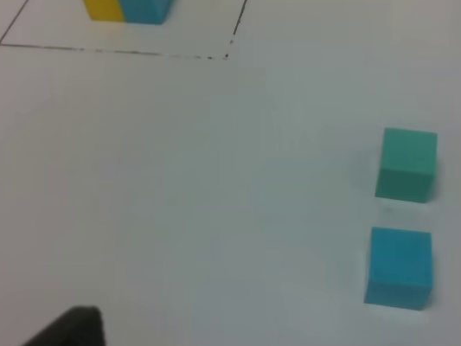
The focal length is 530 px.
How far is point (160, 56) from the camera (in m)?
0.521
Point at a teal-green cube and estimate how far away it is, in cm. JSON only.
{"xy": [406, 164], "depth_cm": 38.4}
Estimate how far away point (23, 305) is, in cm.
37.4
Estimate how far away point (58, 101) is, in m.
0.491
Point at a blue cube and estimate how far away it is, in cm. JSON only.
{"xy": [400, 267], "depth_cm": 33.9}
